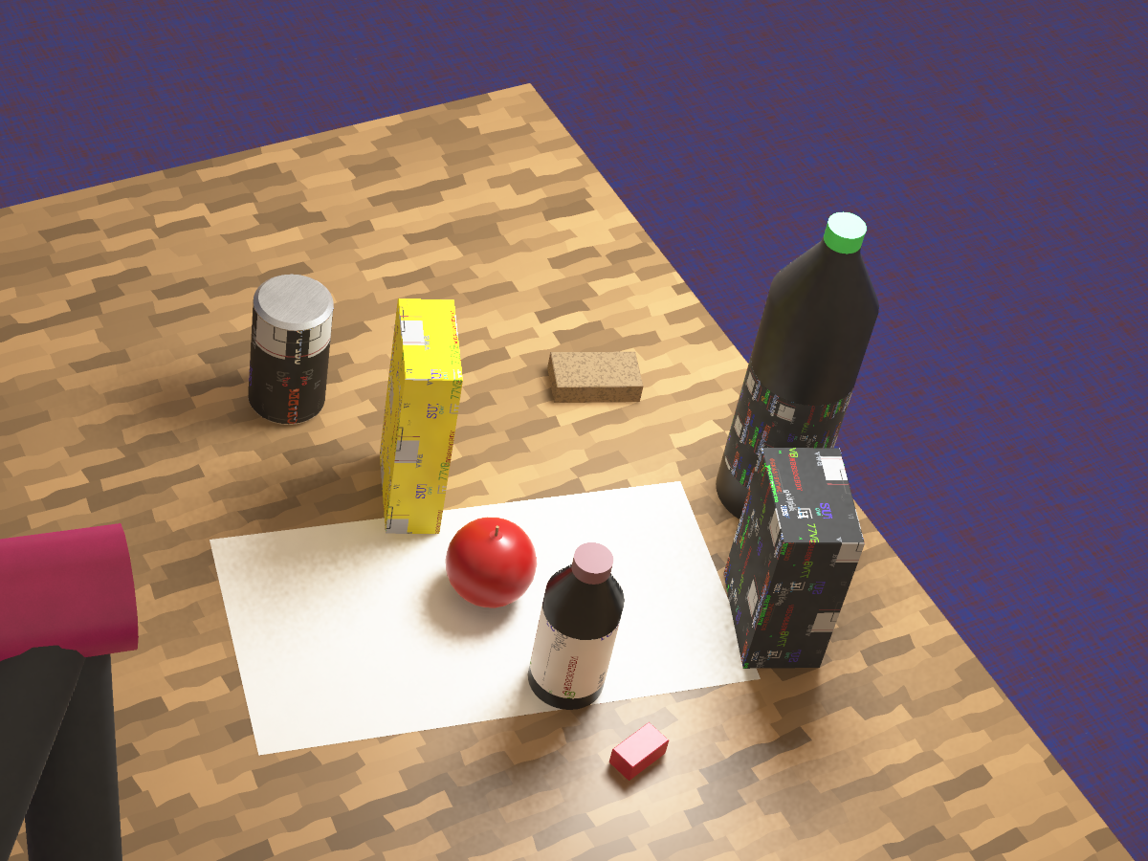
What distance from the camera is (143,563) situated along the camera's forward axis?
1.833 meters

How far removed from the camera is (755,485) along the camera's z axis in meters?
1.813

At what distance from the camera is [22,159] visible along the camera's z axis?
134.67 inches

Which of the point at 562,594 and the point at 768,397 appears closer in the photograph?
the point at 562,594

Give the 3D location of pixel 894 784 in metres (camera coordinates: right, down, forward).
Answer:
(0.250, 0.277, 1.790)

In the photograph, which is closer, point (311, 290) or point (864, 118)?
point (311, 290)

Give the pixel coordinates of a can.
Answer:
[290, 348]

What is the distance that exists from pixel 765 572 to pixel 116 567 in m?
0.668

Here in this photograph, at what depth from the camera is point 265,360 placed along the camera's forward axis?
1.901 meters

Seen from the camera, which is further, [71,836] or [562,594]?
[562,594]

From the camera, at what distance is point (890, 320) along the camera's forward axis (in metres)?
3.449

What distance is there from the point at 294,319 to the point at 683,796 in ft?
1.640

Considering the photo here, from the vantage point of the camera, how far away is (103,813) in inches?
52.57

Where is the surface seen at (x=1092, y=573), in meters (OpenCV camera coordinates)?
(0.716, 0.197, 3.158)

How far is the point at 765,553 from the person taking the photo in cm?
178.0

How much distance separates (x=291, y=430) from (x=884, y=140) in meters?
1.998

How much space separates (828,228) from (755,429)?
205 mm

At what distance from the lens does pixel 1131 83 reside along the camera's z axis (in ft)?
12.946
